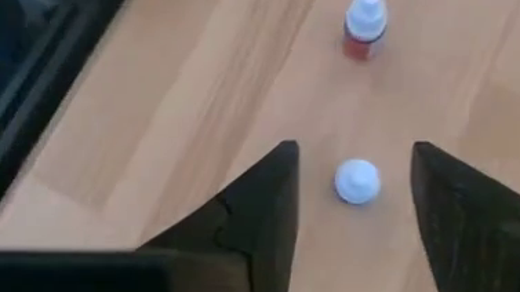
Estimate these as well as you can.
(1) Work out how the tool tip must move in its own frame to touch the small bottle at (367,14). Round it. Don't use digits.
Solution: one centimetre to the right, then two centimetres up, then nine centimetres forward
